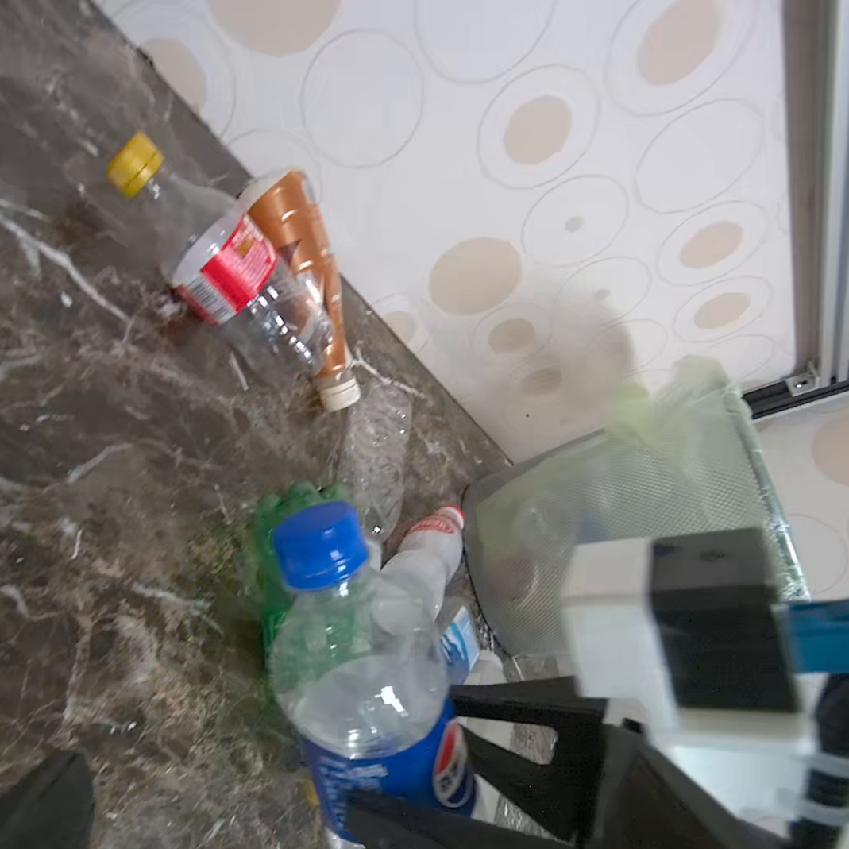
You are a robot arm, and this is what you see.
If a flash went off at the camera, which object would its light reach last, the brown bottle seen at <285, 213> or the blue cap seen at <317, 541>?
the brown bottle
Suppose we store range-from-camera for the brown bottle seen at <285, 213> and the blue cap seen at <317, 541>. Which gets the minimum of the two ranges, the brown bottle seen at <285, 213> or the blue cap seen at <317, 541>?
the blue cap
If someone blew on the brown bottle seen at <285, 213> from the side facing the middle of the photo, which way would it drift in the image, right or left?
left
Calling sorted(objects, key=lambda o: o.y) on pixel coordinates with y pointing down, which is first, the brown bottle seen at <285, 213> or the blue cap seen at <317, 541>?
the brown bottle
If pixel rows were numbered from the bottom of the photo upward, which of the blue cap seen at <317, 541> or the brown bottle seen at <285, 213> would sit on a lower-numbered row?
the blue cap
